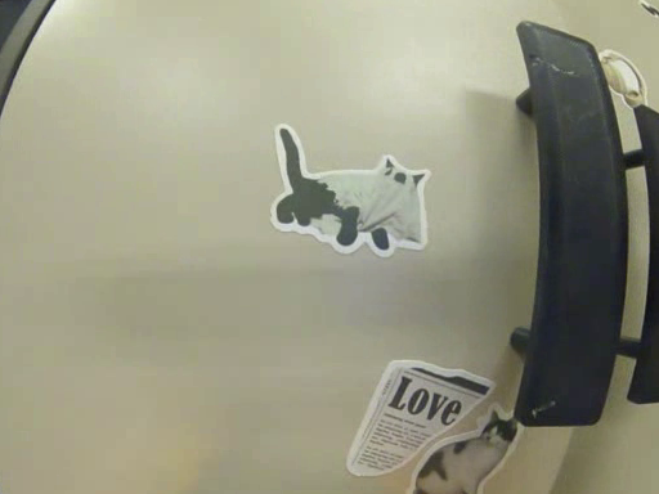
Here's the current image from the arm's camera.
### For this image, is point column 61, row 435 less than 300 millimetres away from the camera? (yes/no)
yes

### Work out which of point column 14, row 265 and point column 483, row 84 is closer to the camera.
point column 14, row 265

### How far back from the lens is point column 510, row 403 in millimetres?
139

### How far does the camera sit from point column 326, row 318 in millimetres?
136

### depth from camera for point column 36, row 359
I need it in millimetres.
124

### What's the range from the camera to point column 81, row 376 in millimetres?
125

